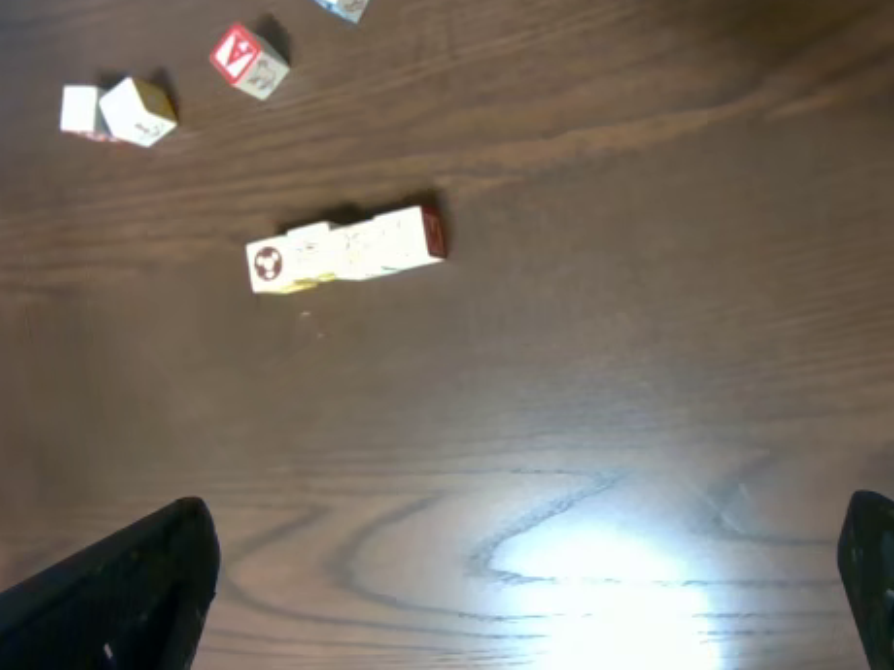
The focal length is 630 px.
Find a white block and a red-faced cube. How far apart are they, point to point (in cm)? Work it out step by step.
White block: pixel (138, 113), depth ≈ 41.4 cm
Red-faced cube: pixel (245, 59), depth ≈ 39.2 cm
Offset across the image ≈ 8.5 cm
Depth offset = 41.4 - 39.2 = 2.2 cm
Distance = sqrt(offset across the image^2 + depth offset^2) = sqrt(8.5^2 + 2.2^2) = 8.8 cm
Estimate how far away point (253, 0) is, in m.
0.43
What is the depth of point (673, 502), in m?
0.35
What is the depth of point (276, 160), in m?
0.42
